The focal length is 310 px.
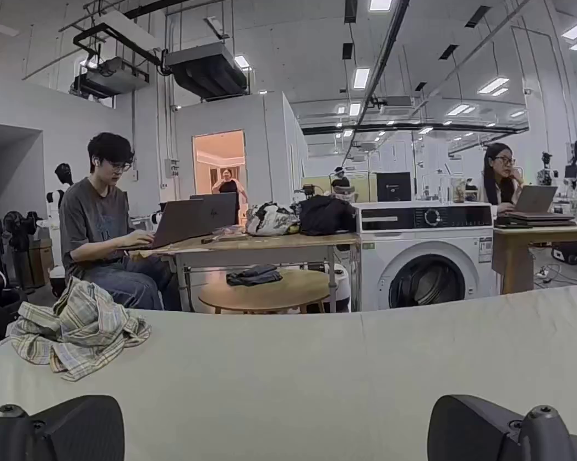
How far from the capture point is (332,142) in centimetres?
789.4

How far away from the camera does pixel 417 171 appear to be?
24.126ft

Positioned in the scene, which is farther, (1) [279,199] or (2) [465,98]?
(2) [465,98]

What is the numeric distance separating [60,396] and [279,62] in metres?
8.43

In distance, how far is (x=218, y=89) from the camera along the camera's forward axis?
5523 mm

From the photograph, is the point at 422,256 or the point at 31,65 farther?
the point at 31,65

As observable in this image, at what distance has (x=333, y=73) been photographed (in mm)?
7567

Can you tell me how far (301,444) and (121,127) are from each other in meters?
6.52

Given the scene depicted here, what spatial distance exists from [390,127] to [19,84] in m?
7.81

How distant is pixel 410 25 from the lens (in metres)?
6.19

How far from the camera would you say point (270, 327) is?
79.2 centimetres

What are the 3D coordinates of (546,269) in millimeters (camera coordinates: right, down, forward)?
(2811, 373, 2658)

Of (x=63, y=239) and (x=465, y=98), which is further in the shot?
(x=465, y=98)

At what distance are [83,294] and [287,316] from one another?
0.54 m

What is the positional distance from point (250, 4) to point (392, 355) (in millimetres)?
6851

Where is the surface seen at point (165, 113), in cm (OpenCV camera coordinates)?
(-245.5, -240.5, 577.7)

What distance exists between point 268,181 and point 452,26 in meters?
6.14

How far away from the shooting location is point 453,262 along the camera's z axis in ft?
3.88

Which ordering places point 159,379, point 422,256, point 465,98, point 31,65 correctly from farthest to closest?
point 465,98 > point 31,65 > point 422,256 > point 159,379

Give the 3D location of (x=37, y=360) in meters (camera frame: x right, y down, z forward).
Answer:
(-0.565, 0.286, 0.513)

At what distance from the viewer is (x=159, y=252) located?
1.23 metres

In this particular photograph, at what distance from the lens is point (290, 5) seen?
5.53 meters

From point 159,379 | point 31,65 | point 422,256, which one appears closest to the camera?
point 159,379
